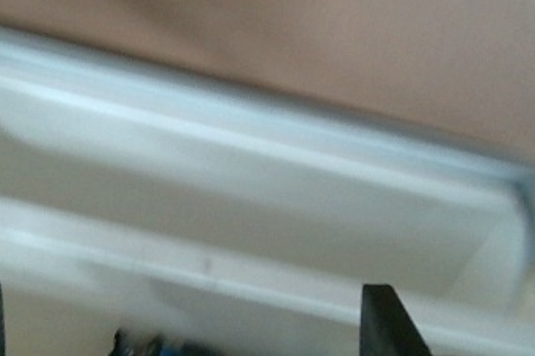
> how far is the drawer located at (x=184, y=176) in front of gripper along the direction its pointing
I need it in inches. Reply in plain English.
Looks like 3.5 inches.
